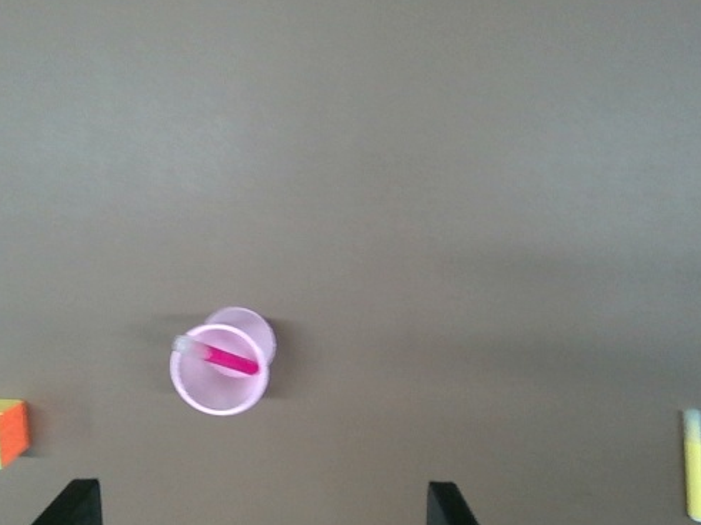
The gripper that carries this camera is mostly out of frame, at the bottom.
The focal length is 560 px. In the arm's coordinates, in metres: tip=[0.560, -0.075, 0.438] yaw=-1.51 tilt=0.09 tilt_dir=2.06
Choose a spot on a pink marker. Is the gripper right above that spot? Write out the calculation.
Pink marker: pixel (212, 354)
Going straight down, the gripper lands at: (324, 312)
Gap right in the image ≈ -0.116 m
Gap up in the image ≈ -0.037 m
Image right, in the arm's axes = (cos(yaw), sin(yaw)) = (cos(-1.51), sin(-1.51)) = (0.061, -0.998)
Image up, in the arm's axes = (-sin(yaw), cos(yaw)) = (0.998, 0.061)
Move = gap right × image right + gap up × image up = -0.116 × (0.061, -0.998) + (-0.037) × (0.998, 0.061) = (-0.044, 0.114) m
New position = tip + move = (0.560, -0.075) + (-0.044, 0.114) = (0.516, 0.039) m
Length of the move = √((-0.044)² + 0.114²) = 0.122 m
Lined up (within 0.02 m)? 0.122 ≥ 0.02, so no
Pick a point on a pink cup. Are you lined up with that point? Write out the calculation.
Pink cup: pixel (214, 390)
Going straight down, the gripper lands at: (324, 312)
Gap right in the image ≈ -0.112 m
Gap up in the image ≈ -0.072 m
Image right, in the arm's axes = (cos(yaw), sin(yaw)) = (cos(-1.51), sin(-1.51)) = (0.061, -0.998)
Image up, in the arm's axes = (-sin(yaw), cos(yaw)) = (0.998, 0.061)
Move = gap right × image right + gap up × image up = -0.112 × (0.061, -0.998) + (-0.072) × (0.998, 0.061) = (-0.079, 0.107) m
New position = tip + move = (0.560, -0.075) + (-0.079, 0.107) = (0.481, 0.032) m
Length of the move = √((-0.079)² + 0.107²) = 0.133 m
Lined up (within 0.02 m)? 0.133 ≥ 0.02, so no
